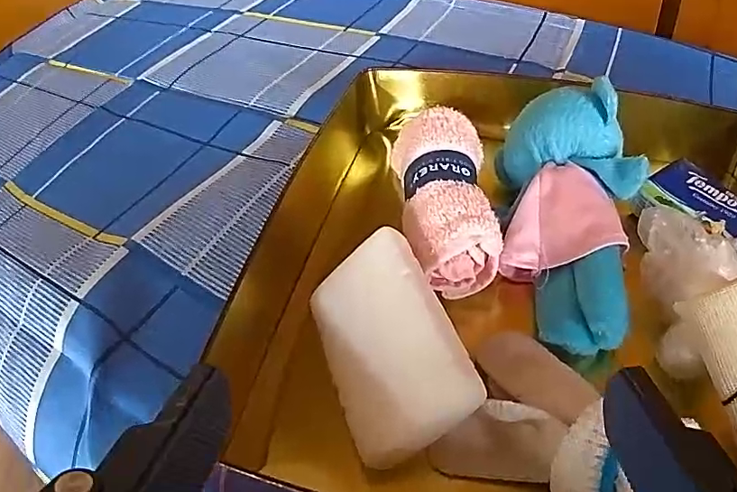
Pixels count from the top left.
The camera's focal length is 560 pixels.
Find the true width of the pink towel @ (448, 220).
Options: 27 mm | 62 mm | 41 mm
41 mm
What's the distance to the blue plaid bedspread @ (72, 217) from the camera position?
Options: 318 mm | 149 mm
318 mm
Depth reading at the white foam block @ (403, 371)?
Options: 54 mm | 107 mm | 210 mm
210 mm
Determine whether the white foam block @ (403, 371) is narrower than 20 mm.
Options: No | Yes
No
